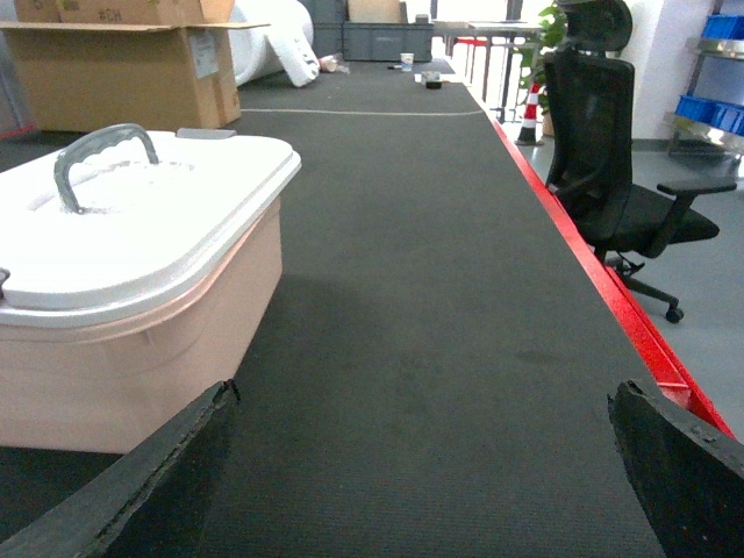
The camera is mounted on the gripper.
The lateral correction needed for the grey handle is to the left.
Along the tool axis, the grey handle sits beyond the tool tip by 28.0 cm.
